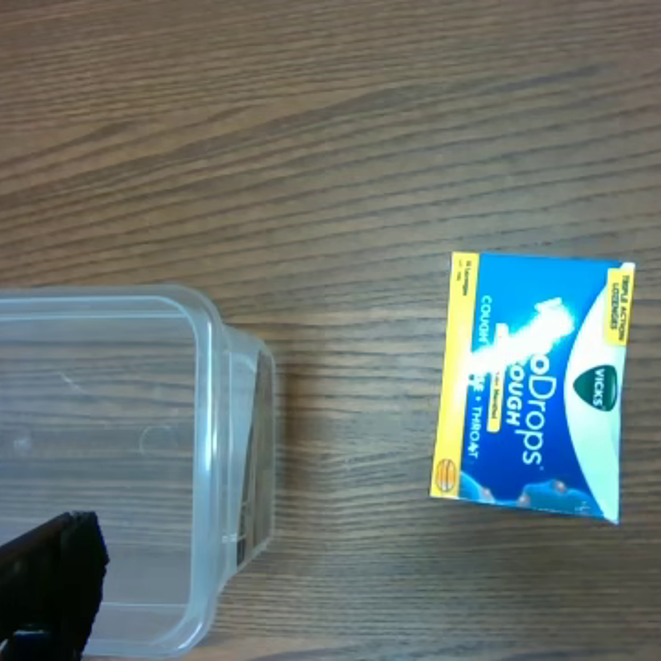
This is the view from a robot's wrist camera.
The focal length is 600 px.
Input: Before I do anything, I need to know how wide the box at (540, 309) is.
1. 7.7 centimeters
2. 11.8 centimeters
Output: 1
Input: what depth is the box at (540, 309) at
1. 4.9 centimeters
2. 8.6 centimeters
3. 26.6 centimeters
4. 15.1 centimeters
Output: 3
